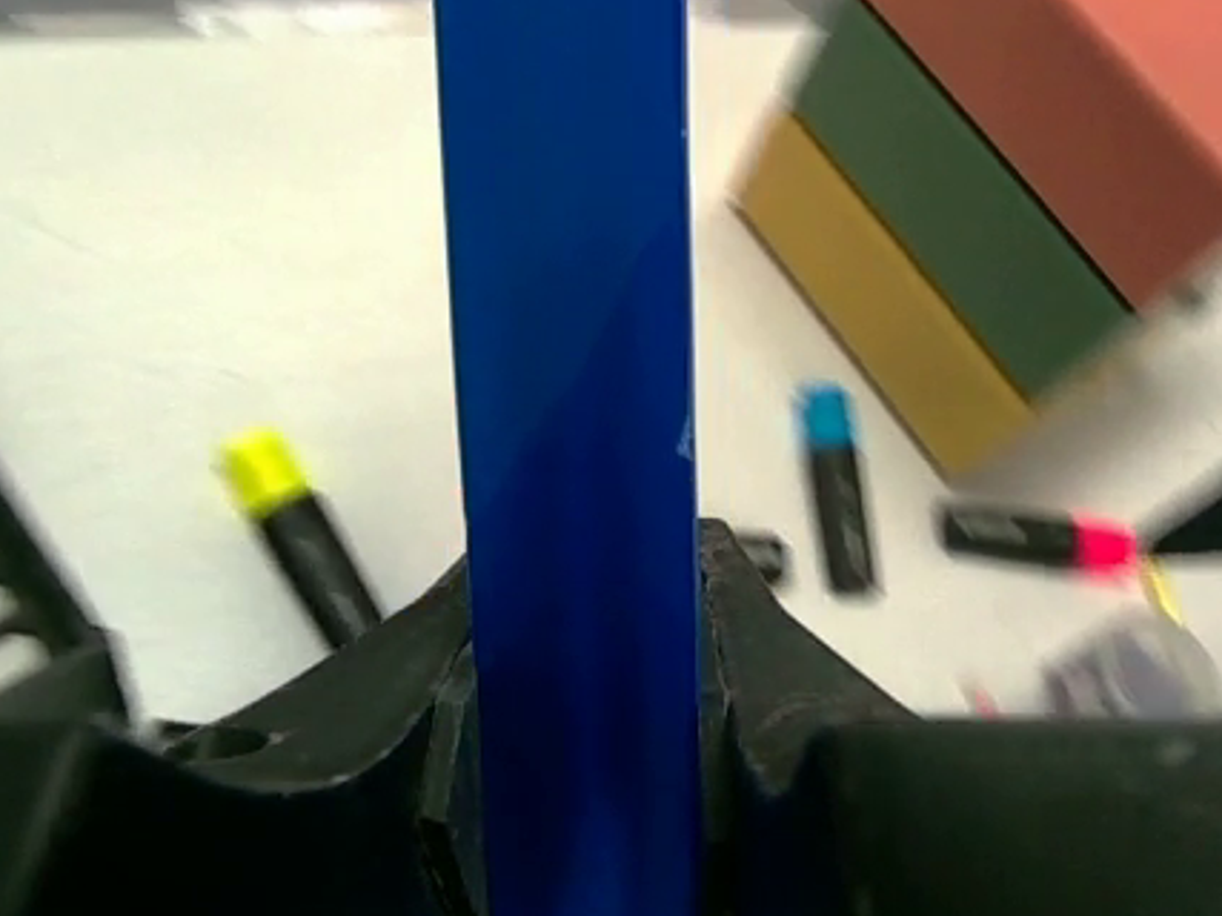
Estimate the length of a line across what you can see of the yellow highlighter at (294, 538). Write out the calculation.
True size ~ 2.6 cm
Edges: (270, 553), (329, 518)
Size in pixels = sqrt((329 - 270)**2 + (553 - 518)**2) = 69 px
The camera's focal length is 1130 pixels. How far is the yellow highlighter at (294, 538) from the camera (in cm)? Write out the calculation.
Distance from the camera = focal length * true size / size in pixels = 1130 * 2.6 / 69 = 42.6 cm
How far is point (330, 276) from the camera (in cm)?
52.2
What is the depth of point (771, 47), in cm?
70.5
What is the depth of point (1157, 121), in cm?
41.2
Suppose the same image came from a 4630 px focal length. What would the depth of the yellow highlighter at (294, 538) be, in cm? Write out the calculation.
Distance from the camera = focal length * true size / size in pixels = 4630 * 2.6 / 69 = 174.5 cm
